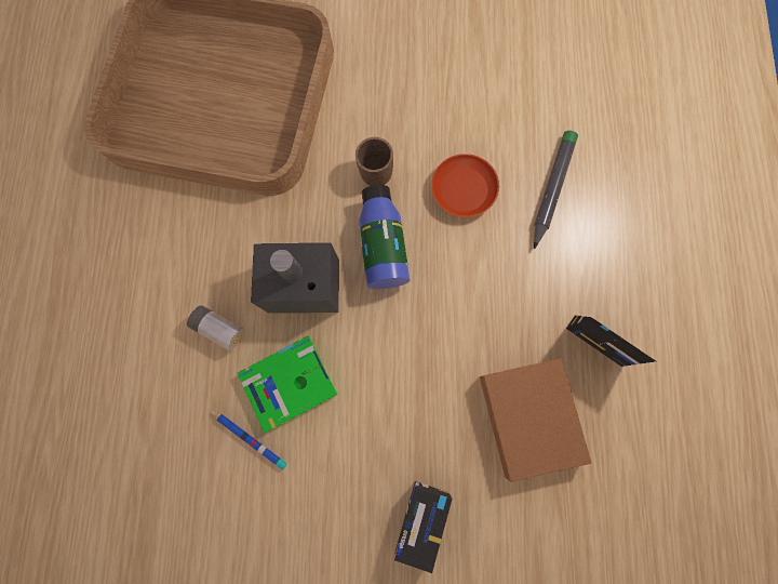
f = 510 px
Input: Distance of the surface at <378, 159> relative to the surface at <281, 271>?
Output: ~19.5 cm
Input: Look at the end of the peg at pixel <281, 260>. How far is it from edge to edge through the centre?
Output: ~1.9 cm
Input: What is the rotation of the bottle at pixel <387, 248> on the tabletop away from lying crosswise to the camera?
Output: ~82°
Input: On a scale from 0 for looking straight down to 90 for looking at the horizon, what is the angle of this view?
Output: ~12°
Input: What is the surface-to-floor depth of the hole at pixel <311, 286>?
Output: ~1.5 cm
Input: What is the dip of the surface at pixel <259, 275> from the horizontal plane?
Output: ~0°
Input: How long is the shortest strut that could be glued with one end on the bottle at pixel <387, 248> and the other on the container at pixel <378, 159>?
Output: ~1.2 cm
